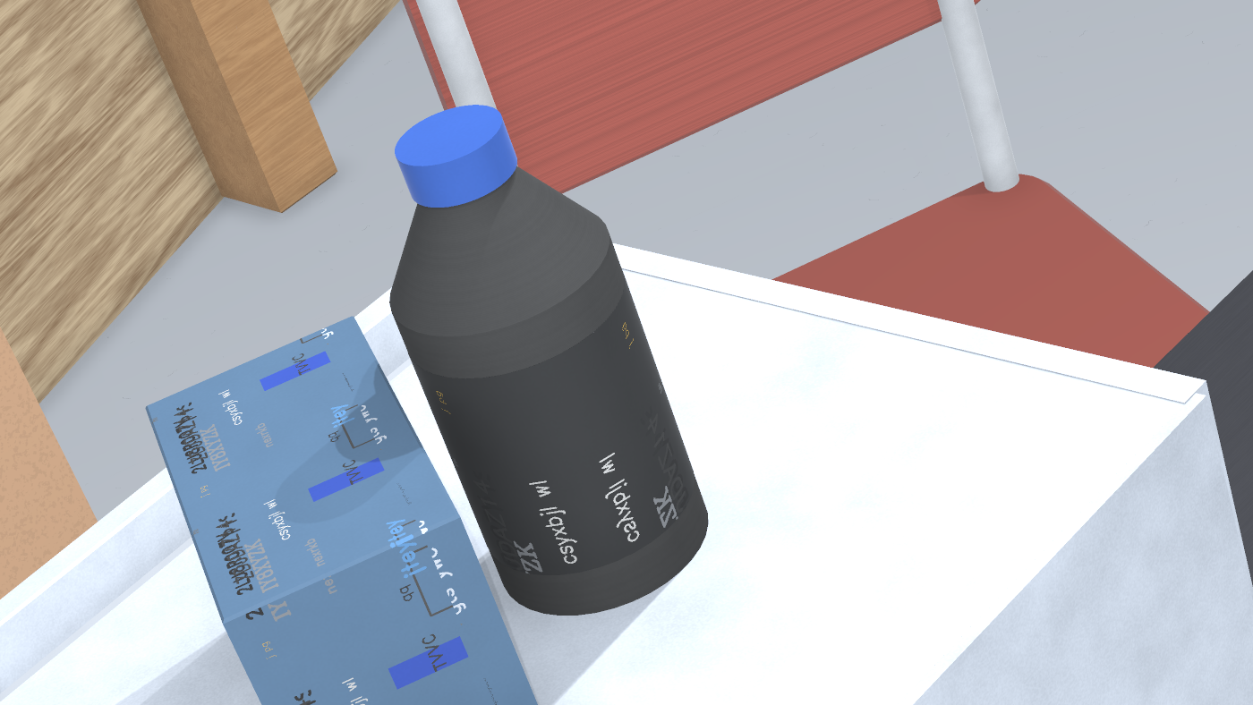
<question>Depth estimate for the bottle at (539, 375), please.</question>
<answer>About 74.0 cm</answer>
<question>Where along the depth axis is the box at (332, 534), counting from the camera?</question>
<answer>About 70.7 cm</answer>
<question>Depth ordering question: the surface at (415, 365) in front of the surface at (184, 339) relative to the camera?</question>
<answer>Yes</answer>
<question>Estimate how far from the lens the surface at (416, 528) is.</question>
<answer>About 69.8 cm</answer>
